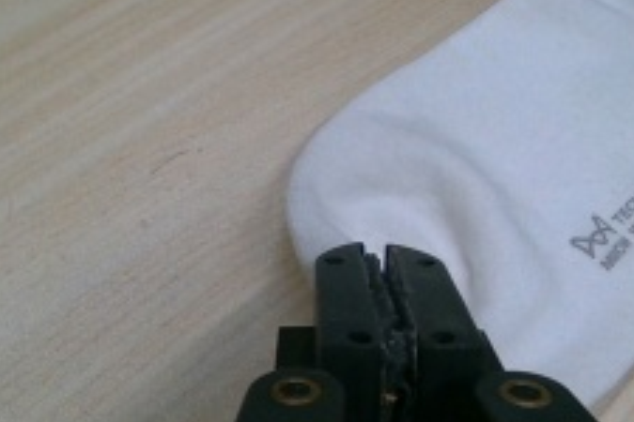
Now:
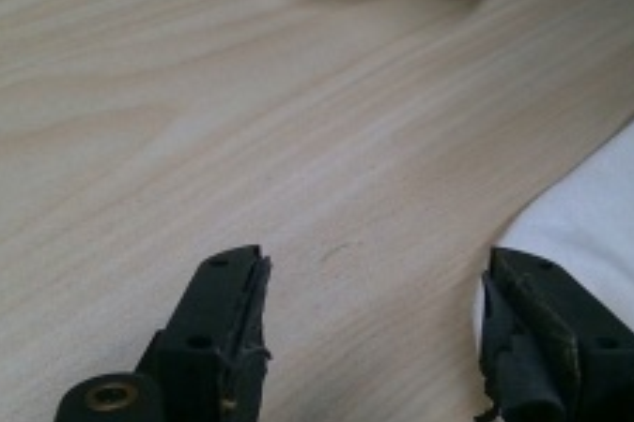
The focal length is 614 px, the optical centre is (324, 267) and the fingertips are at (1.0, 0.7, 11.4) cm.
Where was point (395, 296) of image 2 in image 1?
[238, 207]
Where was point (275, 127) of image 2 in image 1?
[106, 21]
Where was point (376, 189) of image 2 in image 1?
[224, 88]
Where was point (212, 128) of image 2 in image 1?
[28, 24]
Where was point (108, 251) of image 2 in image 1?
out of view
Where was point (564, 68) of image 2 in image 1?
out of view
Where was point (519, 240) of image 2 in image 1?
[344, 125]
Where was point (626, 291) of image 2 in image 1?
[467, 183]
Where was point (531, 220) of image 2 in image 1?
[363, 106]
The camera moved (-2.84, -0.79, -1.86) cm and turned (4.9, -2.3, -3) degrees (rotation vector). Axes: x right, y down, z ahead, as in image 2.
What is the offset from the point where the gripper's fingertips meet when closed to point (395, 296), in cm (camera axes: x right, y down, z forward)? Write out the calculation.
Same point in image 1: (238, 207)
Lens distortion: small
Corrected for the turn = (238, 207) rotated by (-4.9, 2.3, 3) degrees = (265, 256)
Shift in x = 265 - 395 = -130 px
Pixels from centre = 265 - 324 = -59 px
Depth = (focal length * move right - pixels from centre * move ahead) / shift = (614 * (-2.84) - (-59) * (-1.86)) / (-130) = (-1743.76 - 109.74) / (-130) = -1853.5 / (-130) = 14.3 cm
Right of the camera = (x - centre x) * depth / focal length = (395 - 324) * 14.3 / 614 = 1.7 cm
Down from the camera = (y - centre y) * depth / focal length = (296 - 267) * 14.3 / 614 = 0.7 cm
From the fingertips = (right, down, depth) - fingertips = (1.7, 0.7, 14.3) - (1.0, 0.7, 11.4) = (0.7, 0.0, 2.9) cm
Between the fingers? no
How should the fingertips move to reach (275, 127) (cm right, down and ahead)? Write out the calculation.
Same point in image 1: (106, 21)
Lens distortion: small
Corrected for the turn = (106, 21) rotated by (-4.9, 2.3, 3) degrees = (151, 73)
Shift in x = 151 - 275 = -124 px
Pixels from centre = 151 - 324 = -173 px
Depth = (focal length * move right - pixels from centre * move ahead) / shift = (614 * (-2.84) - (-173) * (-1.86)) / (-124) = (-1743.76 - 321.78) / (-124) = -2065.54 / (-124) = 16.7 cm
Right of the camera = (x - centre x) * depth / focal length = (275 - 324) * 16.7 / 614 = -1.3 cm
Down from the camera = (y - centre y) * depth / focal length = (127 - 267) * 16.7 / 614 = -3.8 cm
From the fingertips = (right, down, depth) - fingertips = (-1.3, -3.8, 16.7) - (1.0, 0.7, 11.4) = (-2.3, -4.5, 5.3) cm
Between the fingers? no
